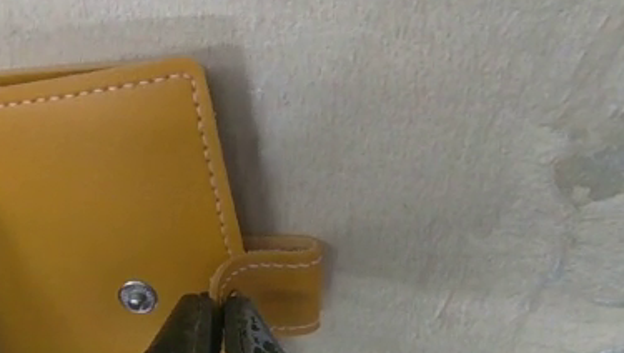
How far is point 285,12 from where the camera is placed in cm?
14.3

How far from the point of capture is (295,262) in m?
0.154

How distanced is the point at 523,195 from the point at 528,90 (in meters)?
0.022

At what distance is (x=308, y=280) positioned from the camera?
15.5 centimetres

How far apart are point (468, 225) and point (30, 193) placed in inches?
3.61

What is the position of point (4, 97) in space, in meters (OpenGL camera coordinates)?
(-0.061, 0.016, -0.136)

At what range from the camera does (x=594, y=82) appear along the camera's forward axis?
14.0 cm

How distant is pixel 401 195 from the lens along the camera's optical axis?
0.509ft

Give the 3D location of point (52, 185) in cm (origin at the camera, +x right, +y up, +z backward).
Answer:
(-5.4, -0.2, -14.4)

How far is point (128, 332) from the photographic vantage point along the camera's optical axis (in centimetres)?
16.2

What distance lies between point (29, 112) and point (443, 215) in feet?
0.287

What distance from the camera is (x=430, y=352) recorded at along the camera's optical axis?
17.0 centimetres

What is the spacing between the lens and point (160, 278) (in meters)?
0.155

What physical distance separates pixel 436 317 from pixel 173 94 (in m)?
0.078

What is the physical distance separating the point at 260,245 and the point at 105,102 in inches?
1.90

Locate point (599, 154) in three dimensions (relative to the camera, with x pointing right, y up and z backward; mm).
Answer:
(55, 4, -145)

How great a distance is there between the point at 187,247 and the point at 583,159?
8.1 centimetres

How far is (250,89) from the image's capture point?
0.151m

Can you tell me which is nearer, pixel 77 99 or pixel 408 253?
pixel 77 99

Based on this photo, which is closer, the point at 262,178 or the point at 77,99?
the point at 77,99
